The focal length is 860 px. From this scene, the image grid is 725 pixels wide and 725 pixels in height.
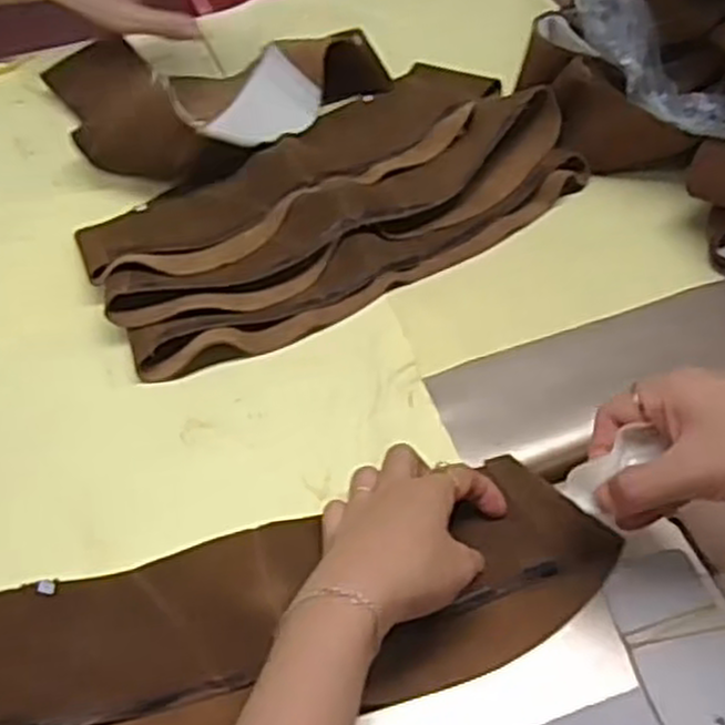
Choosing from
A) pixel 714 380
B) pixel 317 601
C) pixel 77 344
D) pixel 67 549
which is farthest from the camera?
pixel 77 344

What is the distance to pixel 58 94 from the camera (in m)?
0.689

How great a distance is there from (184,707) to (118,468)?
5.85 inches

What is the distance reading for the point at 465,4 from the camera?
33.03 inches

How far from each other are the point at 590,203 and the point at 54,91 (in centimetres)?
43.1

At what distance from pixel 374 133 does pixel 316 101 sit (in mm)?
53

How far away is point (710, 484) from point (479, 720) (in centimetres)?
16.1

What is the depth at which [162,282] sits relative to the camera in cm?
54.4

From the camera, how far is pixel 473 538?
48.3 centimetres

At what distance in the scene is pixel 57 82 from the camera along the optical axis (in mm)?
685

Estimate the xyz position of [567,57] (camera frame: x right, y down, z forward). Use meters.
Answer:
(0.144, -0.218, 0.627)

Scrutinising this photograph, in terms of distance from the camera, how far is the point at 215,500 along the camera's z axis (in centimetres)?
49.3

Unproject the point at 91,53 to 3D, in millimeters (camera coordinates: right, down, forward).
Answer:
(-218, -247, 680)

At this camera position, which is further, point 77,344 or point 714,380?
point 77,344

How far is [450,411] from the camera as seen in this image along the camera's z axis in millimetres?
531

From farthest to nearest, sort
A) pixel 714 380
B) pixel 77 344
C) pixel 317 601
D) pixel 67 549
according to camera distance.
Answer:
pixel 77 344 > pixel 67 549 > pixel 714 380 > pixel 317 601

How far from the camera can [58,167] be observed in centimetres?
65.7

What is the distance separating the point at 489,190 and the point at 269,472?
27.4 centimetres

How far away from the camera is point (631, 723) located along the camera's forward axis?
42.6 cm

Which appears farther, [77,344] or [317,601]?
[77,344]

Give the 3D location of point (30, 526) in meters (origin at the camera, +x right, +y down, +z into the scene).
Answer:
(-0.189, 0.093, 0.477)

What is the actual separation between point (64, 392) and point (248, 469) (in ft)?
0.426
